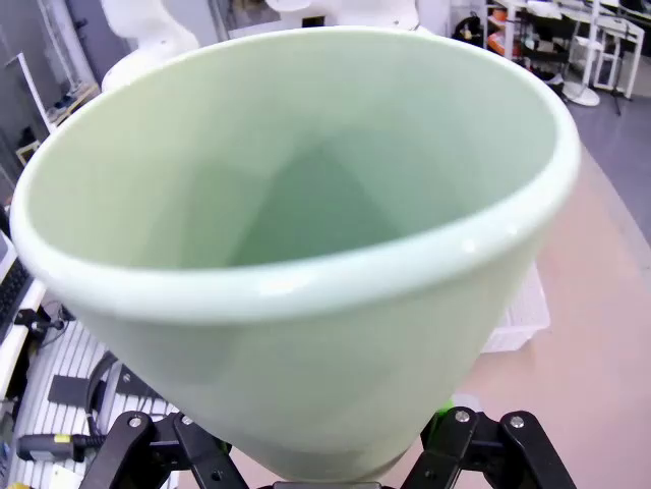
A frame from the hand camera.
Q: Identify whichever of the spot at pixel (53, 82) and the spot at pixel (110, 425) lies farther from the camera. Use a full sentence.
A: Of the two, the spot at pixel (53, 82) and the spot at pixel (110, 425), the farther is the spot at pixel (53, 82).
Q: Can you see whether the spot at pixel (552, 275) or the spot at pixel (485, 30) is farther from the camera? Use a full sentence.
A: Out of the spot at pixel (552, 275) and the spot at pixel (485, 30), the one further from the camera is the spot at pixel (485, 30).
Q: Would you say the spot at pixel (563, 294) sits under 0.3 metres away from the camera?
A: No.
Q: Looking at this photo, what's the depth of the spot at pixel (632, 179), in metres? Use a full sentence.
A: In this image, the depth of the spot at pixel (632, 179) is roughly 1.660 metres.
Q: What's the camera depth reading for the spot at pixel (15, 350), in metres? Use a full sentence.
A: Looking through the camera, the spot at pixel (15, 350) is about 0.569 metres away.
